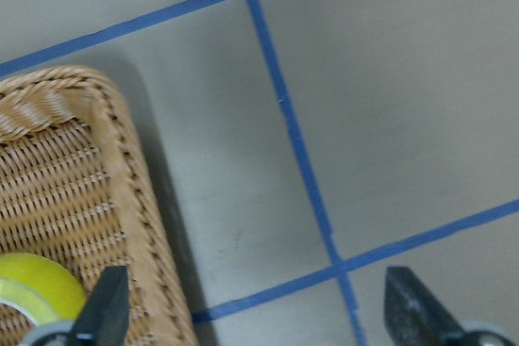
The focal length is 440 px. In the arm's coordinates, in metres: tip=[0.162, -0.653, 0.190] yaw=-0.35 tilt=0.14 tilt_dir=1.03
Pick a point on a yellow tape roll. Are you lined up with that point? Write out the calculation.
Yellow tape roll: pixel (26, 282)
Going straight down, the gripper lands at: (231, 198)
Gap right in the picture ≈ -0.144 m
Gap up in the picture ≈ -0.046 m
Picture right, in the arm's axes = (cos(yaw), sin(yaw)) = (cos(-0.35), sin(-0.35)) = (0.939, -0.343)
Picture up, in the arm's axes = (-sin(yaw), cos(yaw)) = (0.343, 0.939)
Move = gap right × picture right + gap up × picture up = -0.144 × (0.939, -0.343) + (-0.046) × (0.343, 0.939) = (-0.151, 0.006) m
Target = tip + move = (0.162, -0.653) + (-0.151, 0.006) = (0.011, -0.647) m
Distance to move = √((-0.151)² + 0.006²) = 0.151 m
Lined up (within 0.02 m)? 0.151 ≥ 0.02, so no
